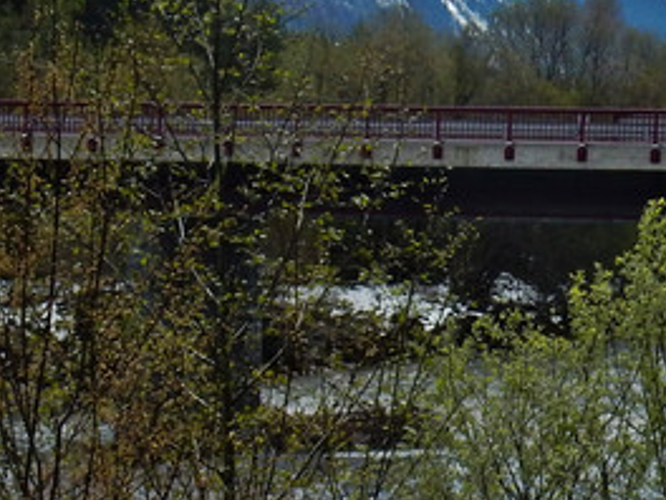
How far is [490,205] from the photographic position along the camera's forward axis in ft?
171

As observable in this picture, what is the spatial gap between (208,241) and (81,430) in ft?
4.97

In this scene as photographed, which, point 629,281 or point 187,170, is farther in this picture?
point 629,281

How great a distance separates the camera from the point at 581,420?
56.0 ft

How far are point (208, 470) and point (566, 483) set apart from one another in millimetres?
5808

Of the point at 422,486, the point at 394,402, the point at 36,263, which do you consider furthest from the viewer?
the point at 422,486

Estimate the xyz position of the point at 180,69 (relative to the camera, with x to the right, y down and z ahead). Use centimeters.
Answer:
(-115, -137, 1349)

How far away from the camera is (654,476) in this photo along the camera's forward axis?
61.4 feet

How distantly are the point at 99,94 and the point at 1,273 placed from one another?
1.41m

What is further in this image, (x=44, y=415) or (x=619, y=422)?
(x=619, y=422)

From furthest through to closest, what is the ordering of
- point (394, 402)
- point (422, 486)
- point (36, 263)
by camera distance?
point (422, 486)
point (394, 402)
point (36, 263)

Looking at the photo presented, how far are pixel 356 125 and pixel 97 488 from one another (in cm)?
467

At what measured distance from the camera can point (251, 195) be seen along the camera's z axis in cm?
1275

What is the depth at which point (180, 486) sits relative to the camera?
1241cm

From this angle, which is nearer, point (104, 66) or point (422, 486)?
point (104, 66)

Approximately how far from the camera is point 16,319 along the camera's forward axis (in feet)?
36.3

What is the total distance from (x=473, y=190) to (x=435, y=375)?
34.7m

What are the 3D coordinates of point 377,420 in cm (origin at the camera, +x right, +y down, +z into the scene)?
(36, 134, 1405)

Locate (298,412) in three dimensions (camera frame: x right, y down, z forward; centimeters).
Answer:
(-24, 121, 1325)

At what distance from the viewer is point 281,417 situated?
12.4 metres

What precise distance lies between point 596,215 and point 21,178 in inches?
1630

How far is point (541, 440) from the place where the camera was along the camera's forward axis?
17.0 m

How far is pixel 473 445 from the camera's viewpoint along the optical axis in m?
17.0
